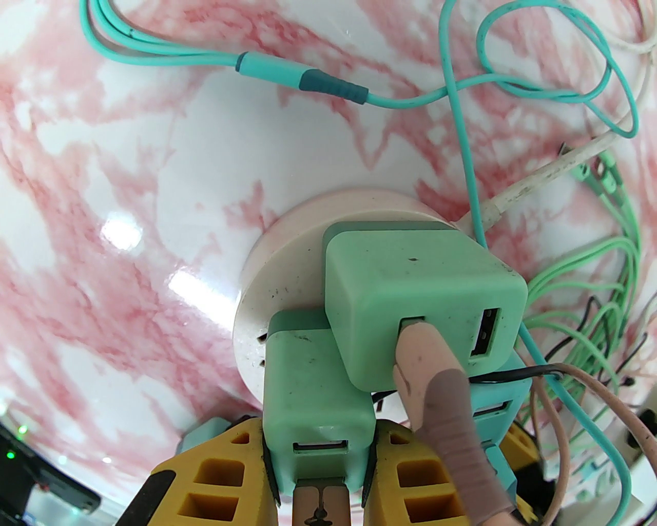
From the lens, the point at (178, 25) is about 9.4 cm away.
Between the point at (441, 67) and the point at (114, 347), the one that comes first in depth is the point at (441, 67).
The z-distance from the camera to the point at (300, 287) is 10.6 cm.
The point at (113, 51) sits 9.3 cm from the camera.
Measured from the camera, the point at (77, 336) is 14.0 cm away.
